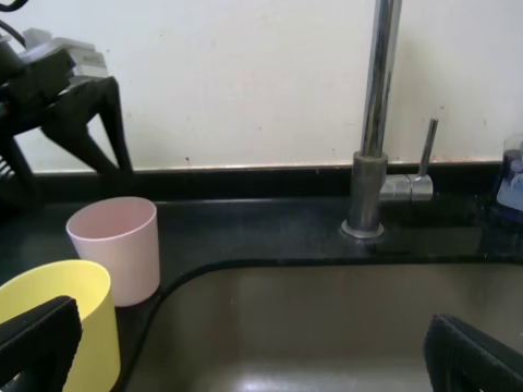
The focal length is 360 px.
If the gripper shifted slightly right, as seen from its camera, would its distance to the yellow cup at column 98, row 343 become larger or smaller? Larger
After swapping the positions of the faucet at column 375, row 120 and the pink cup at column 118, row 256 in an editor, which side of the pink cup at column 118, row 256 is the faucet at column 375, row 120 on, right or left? Left
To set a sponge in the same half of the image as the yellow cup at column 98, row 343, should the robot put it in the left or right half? Left
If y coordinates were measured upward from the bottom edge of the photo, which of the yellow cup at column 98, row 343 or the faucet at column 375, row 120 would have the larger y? The faucet
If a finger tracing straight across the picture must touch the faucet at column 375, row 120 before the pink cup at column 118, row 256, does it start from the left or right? Right
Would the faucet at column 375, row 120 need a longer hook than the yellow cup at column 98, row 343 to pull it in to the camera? Yes
